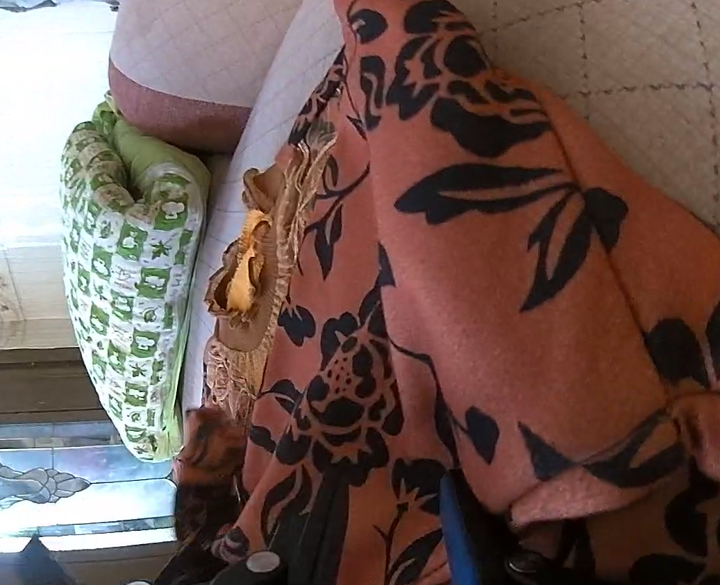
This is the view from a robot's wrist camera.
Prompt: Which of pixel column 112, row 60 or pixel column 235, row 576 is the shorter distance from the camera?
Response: Pixel column 235, row 576.

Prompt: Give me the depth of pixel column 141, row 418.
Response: 58.0cm.

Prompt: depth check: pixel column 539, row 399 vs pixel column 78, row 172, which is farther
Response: Pixel column 78, row 172.

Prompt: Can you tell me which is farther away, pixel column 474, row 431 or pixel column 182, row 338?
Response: Pixel column 182, row 338.

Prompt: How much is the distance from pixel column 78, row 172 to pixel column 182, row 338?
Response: 27.8cm.

